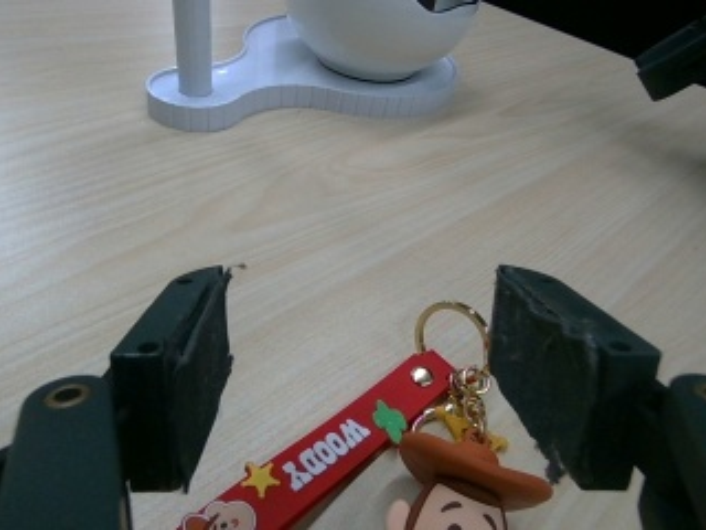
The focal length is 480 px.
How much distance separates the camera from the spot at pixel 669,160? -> 36.0 centimetres.
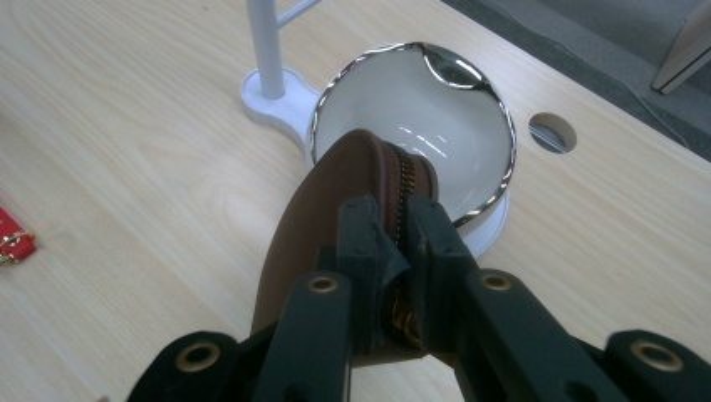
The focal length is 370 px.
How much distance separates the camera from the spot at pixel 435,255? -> 7.7 centimetres.
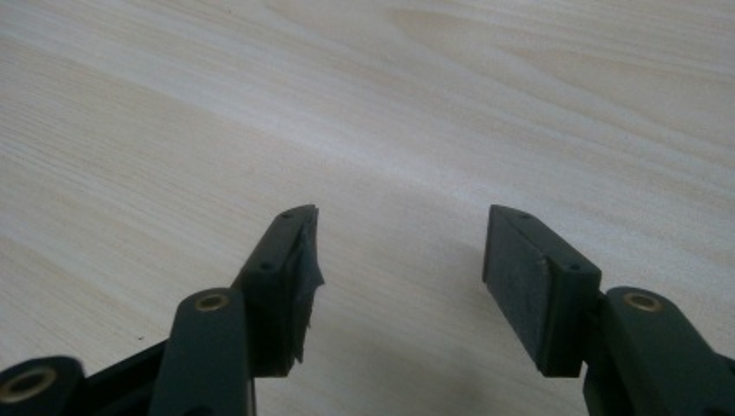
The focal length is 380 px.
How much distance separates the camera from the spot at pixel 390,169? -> 13.8 centimetres.
